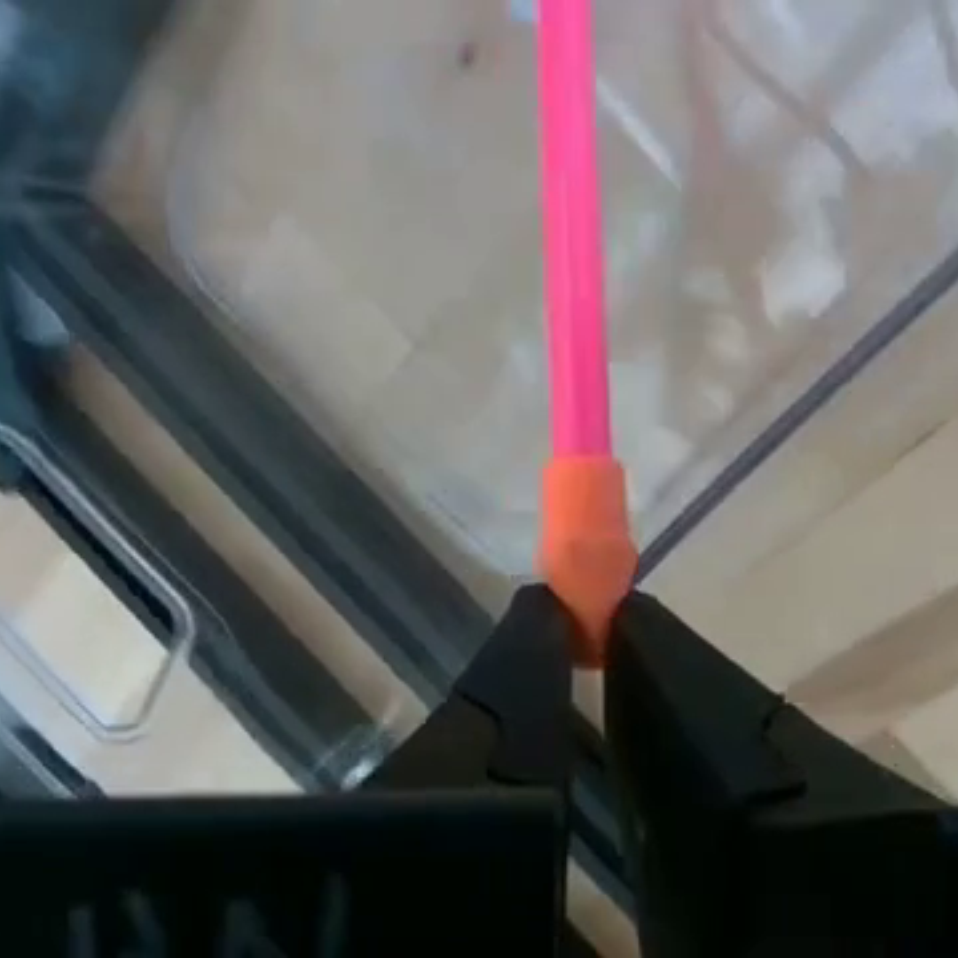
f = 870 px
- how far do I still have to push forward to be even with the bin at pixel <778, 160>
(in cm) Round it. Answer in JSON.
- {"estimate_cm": 9}
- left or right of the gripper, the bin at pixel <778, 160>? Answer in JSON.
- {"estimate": "right"}
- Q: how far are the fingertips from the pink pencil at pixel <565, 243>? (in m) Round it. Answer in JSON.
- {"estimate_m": 0.05}
